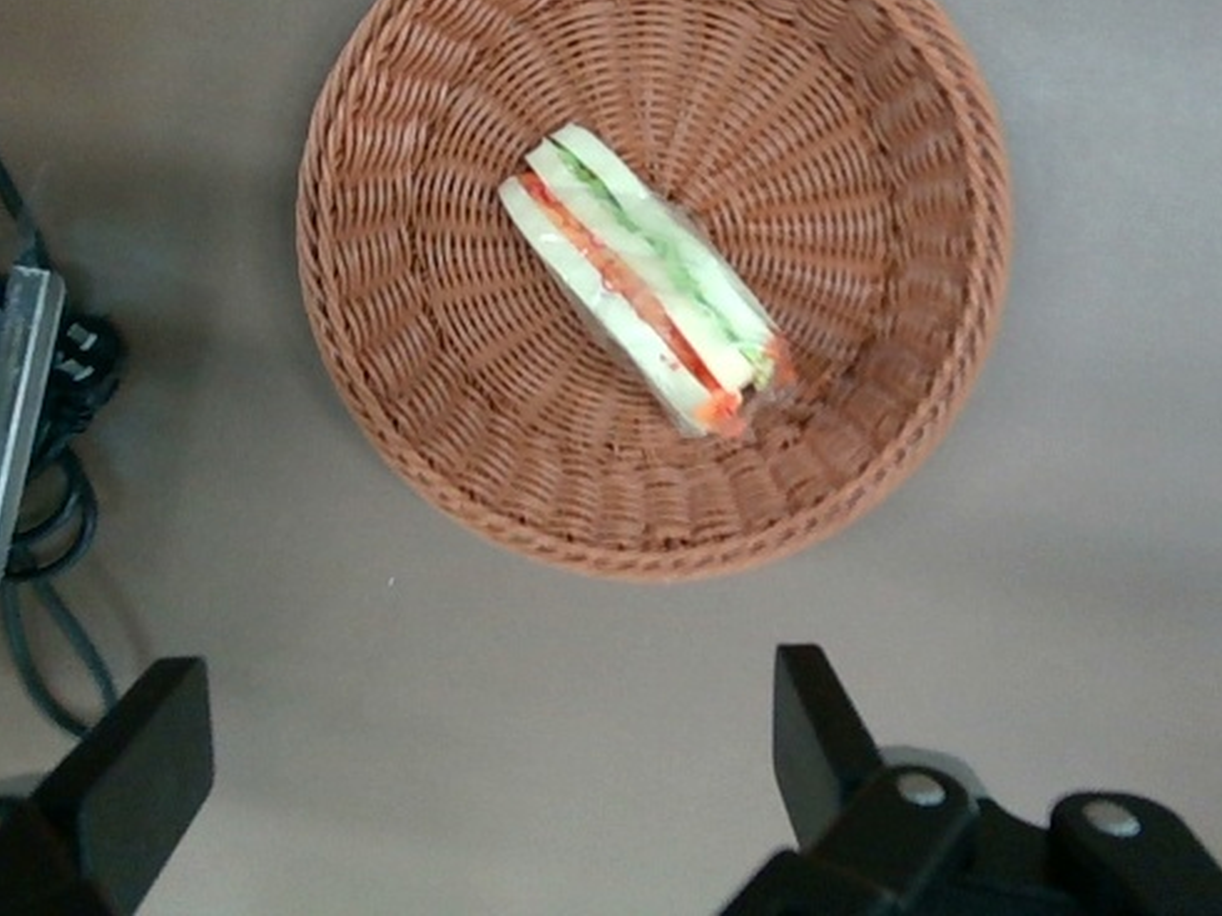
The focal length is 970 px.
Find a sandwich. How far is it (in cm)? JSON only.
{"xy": [645, 280], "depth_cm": 36.8}
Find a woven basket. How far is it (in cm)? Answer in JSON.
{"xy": [745, 46], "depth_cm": 42.1}
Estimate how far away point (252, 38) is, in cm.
43.8
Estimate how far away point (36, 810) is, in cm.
9.9
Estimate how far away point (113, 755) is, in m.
0.11
